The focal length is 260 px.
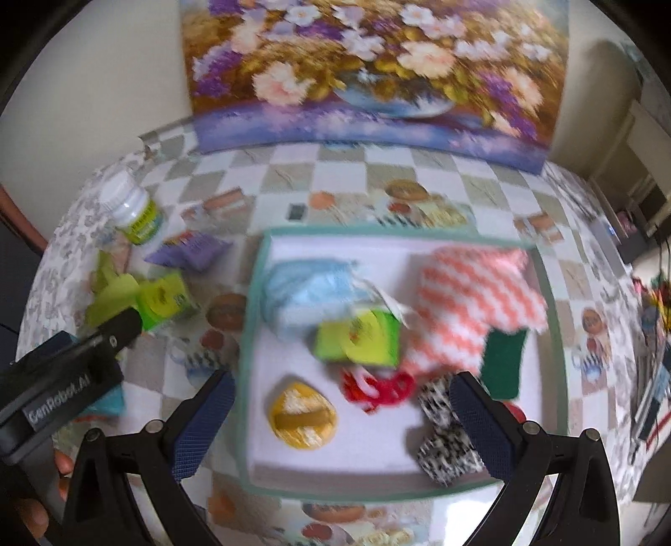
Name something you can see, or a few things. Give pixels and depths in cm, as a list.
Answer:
- pink zigzag cloth [470, 294]: 17.1 cm
- blue face mask [302, 290]: 20.0 cm
- green sponge [503, 357]: 17.6 cm
- yellow disc [302, 416]: 17.7 cm
- green tissue pack [361, 336]: 19.3 cm
- leopard scrunchie [445, 445]: 16.0 cm

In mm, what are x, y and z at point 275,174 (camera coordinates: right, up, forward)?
(-85, 159, 306)

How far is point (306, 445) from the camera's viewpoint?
0.557 feet

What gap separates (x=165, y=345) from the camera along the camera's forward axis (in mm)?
219

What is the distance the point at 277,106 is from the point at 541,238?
1.346 feet

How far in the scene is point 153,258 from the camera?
0.730 feet

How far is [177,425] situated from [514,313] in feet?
0.685

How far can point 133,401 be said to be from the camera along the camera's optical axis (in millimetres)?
193

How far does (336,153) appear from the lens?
0.321 metres

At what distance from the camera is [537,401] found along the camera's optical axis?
0.185 meters

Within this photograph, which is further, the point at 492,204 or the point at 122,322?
the point at 492,204

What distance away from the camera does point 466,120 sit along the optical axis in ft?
0.915

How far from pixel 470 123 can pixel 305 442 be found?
0.437 meters

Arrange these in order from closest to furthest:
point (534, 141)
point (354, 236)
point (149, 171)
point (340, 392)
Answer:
point (340, 392), point (354, 236), point (534, 141), point (149, 171)

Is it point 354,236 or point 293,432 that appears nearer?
point 293,432

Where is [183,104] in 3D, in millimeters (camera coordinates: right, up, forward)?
(-316, 386, 339)

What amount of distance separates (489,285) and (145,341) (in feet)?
1.097

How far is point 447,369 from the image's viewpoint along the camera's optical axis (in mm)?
171
